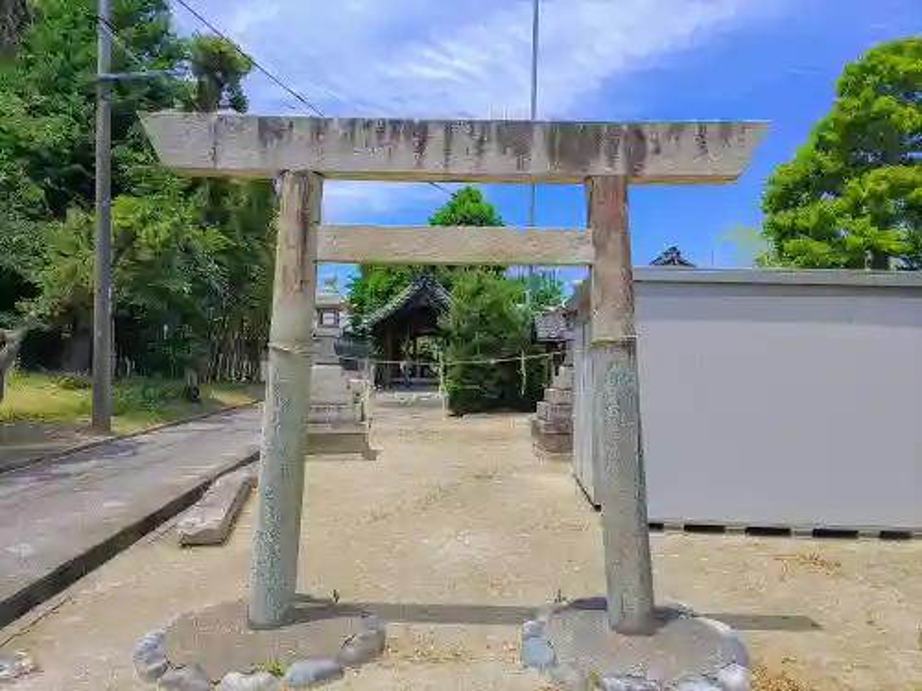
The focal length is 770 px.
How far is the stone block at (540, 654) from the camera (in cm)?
457.4
